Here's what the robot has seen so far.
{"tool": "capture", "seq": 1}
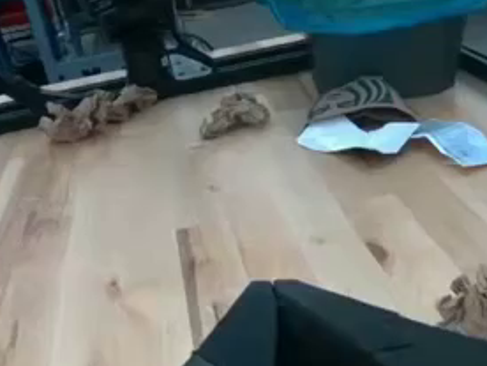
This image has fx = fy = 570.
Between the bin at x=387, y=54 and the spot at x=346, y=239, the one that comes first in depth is the spot at x=346, y=239.
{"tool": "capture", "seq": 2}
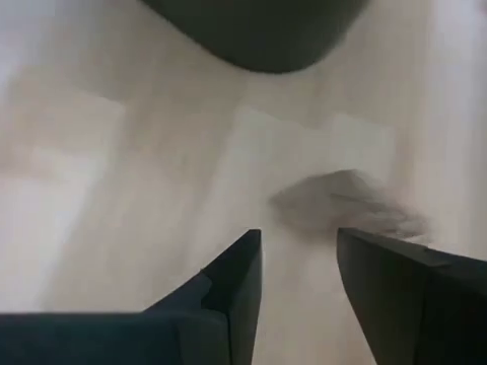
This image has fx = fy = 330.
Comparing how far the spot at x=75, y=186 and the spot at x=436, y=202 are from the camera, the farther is the spot at x=436, y=202.
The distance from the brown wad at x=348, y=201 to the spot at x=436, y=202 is 49 millimeters.
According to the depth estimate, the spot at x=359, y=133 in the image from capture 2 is 154 millimeters from the camera.
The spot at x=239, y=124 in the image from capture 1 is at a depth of 638 millimeters.
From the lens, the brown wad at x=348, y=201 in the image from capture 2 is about 136 millimeters away.
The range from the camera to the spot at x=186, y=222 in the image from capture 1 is 474 millimeters.
